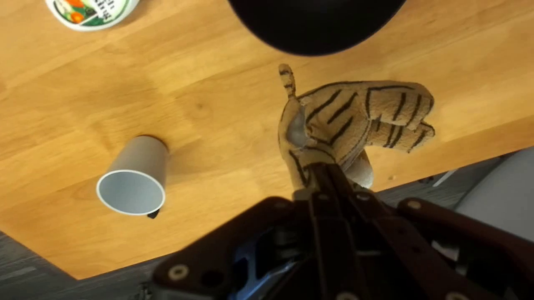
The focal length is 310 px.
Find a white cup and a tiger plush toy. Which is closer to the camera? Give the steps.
White cup: pixel (130, 186), depth: about 40.5 cm
Tiger plush toy: pixel (353, 115), depth: about 18.6 cm
Compare the depths: 18.6 < 40.5
Closer: tiger plush toy
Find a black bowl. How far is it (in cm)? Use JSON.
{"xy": [308, 27], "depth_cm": 30.9}
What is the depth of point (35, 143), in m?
0.416
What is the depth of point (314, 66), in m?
0.370
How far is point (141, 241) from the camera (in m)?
0.570
